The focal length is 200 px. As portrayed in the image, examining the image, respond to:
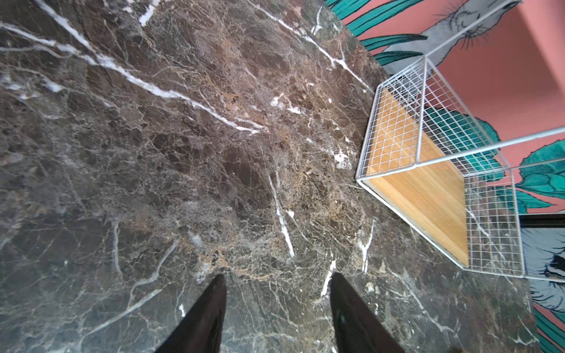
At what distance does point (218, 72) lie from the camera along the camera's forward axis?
0.714 feet

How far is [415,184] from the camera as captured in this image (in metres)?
0.336

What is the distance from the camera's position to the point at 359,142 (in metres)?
0.312

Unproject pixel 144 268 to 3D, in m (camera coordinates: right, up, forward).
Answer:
(-0.100, -0.070, 0.151)

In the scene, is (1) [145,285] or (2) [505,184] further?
(2) [505,184]

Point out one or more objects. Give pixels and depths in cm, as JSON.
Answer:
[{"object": "shelf", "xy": [421, 183], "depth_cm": 34.7}]

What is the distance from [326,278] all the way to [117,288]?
194 mm

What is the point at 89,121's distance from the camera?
0.504 feet

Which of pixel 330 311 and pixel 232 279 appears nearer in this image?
pixel 232 279

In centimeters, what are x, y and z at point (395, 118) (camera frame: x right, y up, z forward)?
(21.3, 8.7, 35.4)

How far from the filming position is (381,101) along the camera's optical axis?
0.344 meters

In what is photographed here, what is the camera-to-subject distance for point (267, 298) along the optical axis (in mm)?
190

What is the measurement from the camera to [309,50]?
30.0cm

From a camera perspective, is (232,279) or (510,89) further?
(510,89)

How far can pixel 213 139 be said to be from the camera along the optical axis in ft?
0.652

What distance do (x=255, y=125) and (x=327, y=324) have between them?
219 millimetres

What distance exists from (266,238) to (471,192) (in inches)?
21.91

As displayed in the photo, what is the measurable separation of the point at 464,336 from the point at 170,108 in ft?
1.777
